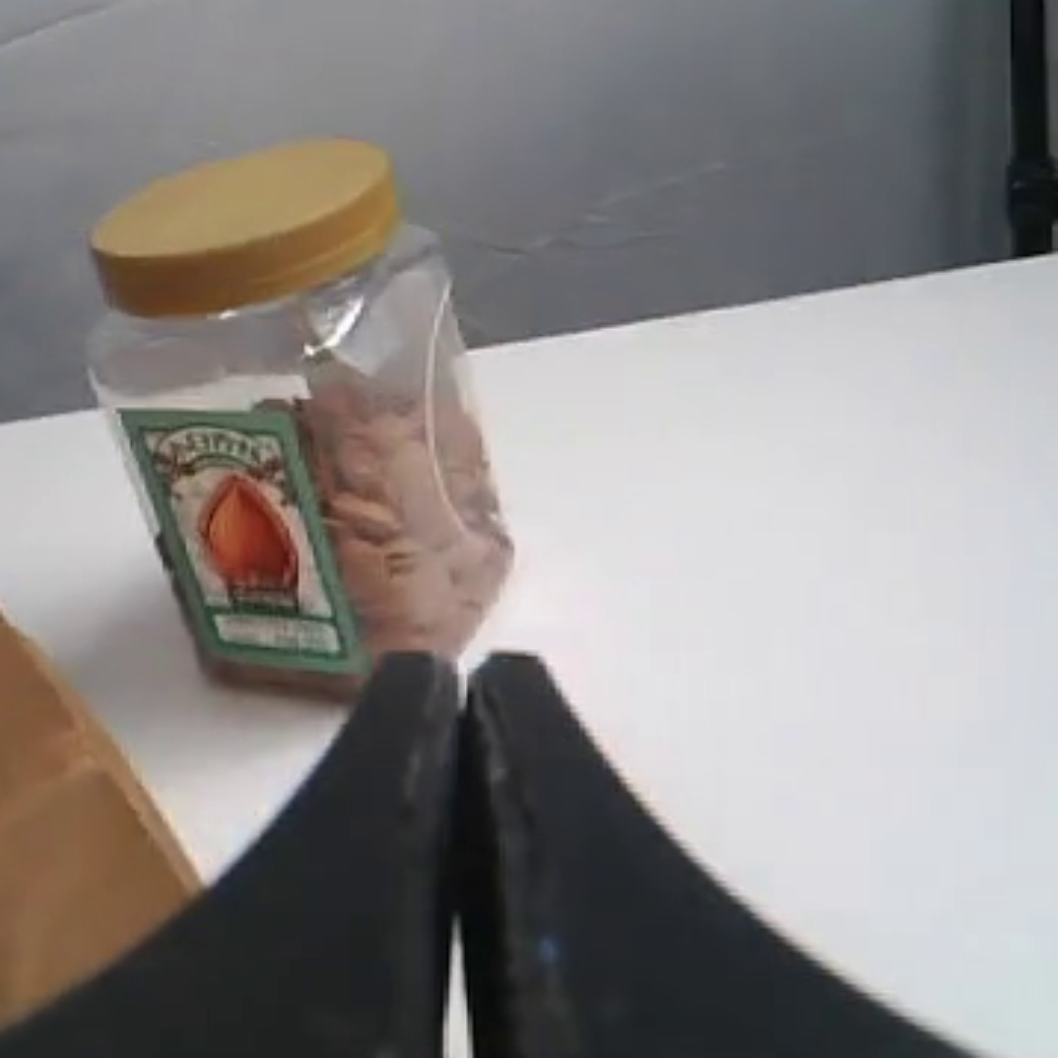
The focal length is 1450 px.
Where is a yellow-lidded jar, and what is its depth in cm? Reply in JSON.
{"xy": [276, 350], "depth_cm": 44.0}
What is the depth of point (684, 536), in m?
0.541
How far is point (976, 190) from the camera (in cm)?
101.7
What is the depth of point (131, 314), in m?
0.451
